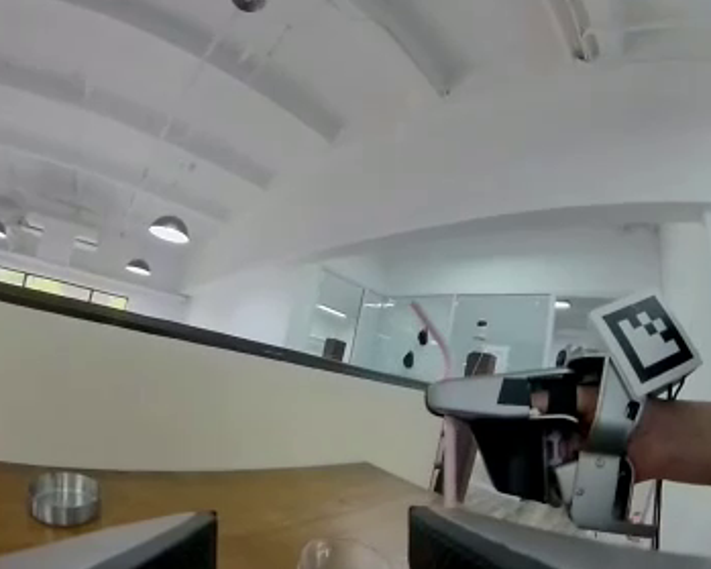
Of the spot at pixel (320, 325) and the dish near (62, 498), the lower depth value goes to the dish near (62, 498).
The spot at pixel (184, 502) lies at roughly 0.4m from the camera.
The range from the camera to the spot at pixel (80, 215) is 4.3m.
